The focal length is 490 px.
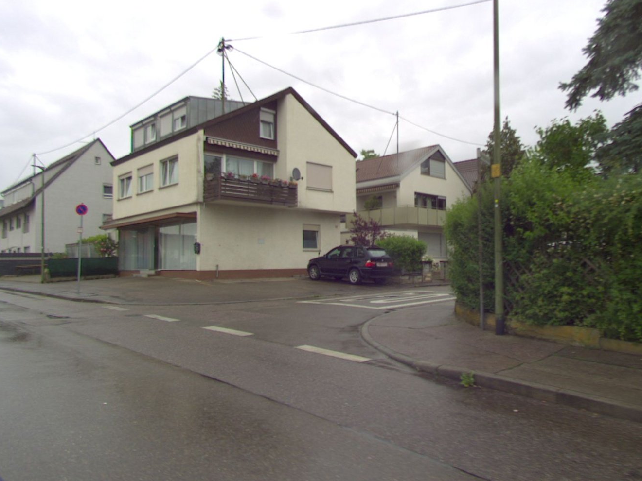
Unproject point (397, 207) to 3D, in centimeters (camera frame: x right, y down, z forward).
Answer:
(546, -230, 3407)

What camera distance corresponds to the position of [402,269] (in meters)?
22.7

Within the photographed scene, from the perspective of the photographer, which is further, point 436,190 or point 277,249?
point 436,190

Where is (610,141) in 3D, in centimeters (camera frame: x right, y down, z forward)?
(498, -167, 790)

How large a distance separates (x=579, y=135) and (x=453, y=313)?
471cm

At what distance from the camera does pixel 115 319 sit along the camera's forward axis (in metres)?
12.3

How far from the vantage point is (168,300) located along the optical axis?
53.5ft

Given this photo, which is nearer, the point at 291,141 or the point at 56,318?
the point at 56,318

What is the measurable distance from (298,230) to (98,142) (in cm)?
3067

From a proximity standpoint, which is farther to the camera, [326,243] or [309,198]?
[326,243]

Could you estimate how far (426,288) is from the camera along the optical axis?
874 inches

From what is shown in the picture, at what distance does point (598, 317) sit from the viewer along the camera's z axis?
6.34m

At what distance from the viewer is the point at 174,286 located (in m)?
21.3

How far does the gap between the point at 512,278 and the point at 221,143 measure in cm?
1791

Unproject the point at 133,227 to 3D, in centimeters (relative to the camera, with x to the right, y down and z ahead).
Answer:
(-959, -69, 2617)

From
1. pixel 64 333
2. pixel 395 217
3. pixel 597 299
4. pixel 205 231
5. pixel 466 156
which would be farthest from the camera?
pixel 395 217

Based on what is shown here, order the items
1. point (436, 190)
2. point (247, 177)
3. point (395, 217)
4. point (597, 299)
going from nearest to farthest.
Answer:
point (597, 299)
point (247, 177)
point (395, 217)
point (436, 190)

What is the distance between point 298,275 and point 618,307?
2066 centimetres

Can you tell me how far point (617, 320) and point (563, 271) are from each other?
965 mm

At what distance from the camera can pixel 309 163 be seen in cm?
2551

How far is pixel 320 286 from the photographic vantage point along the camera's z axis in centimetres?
2223

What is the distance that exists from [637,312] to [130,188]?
27959 millimetres

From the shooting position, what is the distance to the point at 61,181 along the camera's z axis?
46.0 metres
